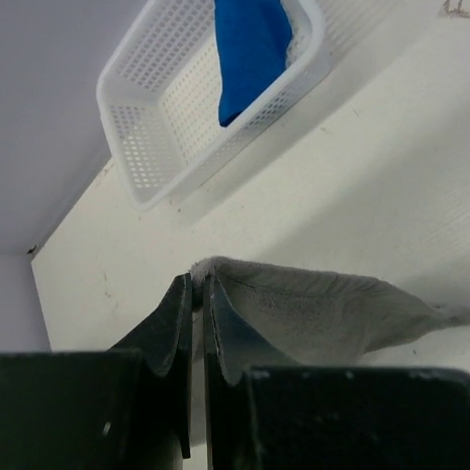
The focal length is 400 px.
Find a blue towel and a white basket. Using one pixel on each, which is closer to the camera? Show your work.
Blue towel: at (251, 20), depth ≈ 48.3 cm
White basket: at (159, 85), depth ≈ 67.2 cm
Comparison: 48.3 < 67.2
Closer: blue towel
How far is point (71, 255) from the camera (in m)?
0.918
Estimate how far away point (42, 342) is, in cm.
101.3
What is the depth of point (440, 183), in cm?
39.7
